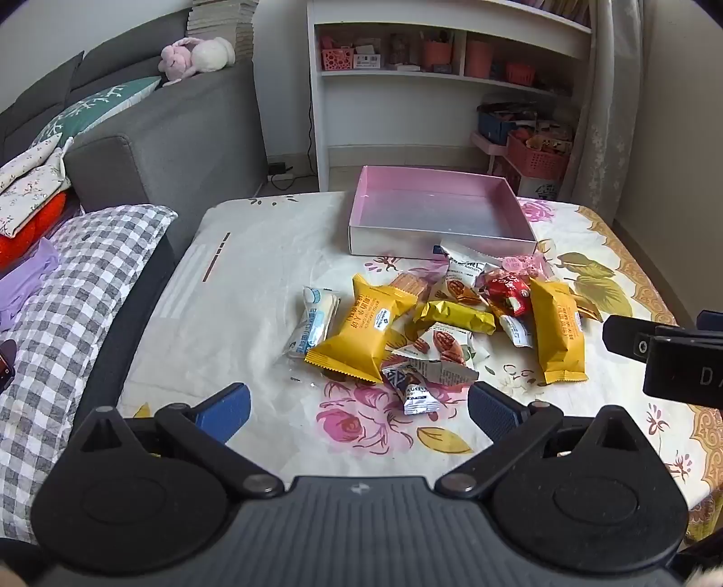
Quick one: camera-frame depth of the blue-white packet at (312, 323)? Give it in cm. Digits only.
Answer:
32.6
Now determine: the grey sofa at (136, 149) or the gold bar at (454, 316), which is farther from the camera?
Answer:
grey sofa
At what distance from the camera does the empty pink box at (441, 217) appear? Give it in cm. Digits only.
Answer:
48.5
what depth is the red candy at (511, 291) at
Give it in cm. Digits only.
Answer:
33.0
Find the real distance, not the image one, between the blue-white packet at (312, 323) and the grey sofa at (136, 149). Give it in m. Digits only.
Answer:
0.417
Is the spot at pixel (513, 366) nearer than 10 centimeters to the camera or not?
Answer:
nope
